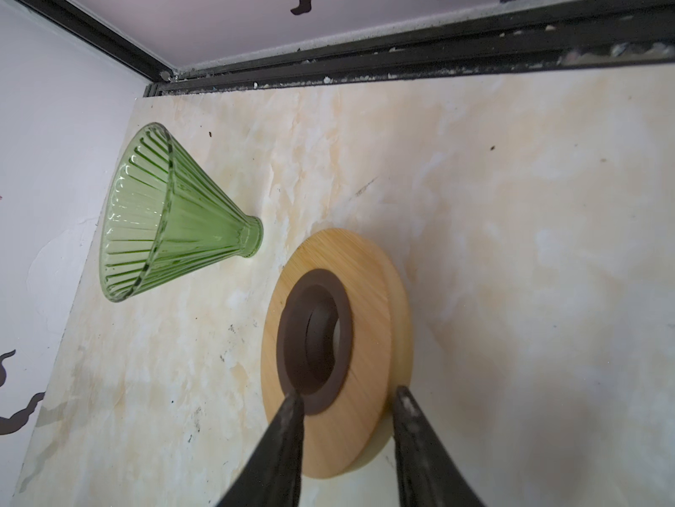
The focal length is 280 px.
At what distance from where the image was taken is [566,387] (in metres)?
0.10

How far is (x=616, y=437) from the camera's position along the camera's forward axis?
0.303ft

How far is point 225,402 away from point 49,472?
41.4 cm

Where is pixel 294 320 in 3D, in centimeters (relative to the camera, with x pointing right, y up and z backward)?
(-2.1, -3.0, -13.9)

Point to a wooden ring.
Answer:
[373,324]

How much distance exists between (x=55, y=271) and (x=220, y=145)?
44.3 centimetres

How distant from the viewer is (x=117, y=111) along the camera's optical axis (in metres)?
0.49

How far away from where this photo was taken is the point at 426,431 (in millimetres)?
73

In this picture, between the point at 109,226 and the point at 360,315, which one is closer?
the point at 360,315

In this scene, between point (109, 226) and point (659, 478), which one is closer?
point (659, 478)

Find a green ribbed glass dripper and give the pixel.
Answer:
[163,215]

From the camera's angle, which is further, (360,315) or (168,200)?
(168,200)

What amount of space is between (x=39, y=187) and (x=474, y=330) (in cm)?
64.1

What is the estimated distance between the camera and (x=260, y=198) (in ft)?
0.74

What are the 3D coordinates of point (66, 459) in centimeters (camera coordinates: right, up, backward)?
(-34.6, -24.5, -38.6)

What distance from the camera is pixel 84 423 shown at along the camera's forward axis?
0.37m

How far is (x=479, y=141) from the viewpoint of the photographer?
0.429 ft

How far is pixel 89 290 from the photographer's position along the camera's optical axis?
447mm

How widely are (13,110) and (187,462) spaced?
535mm
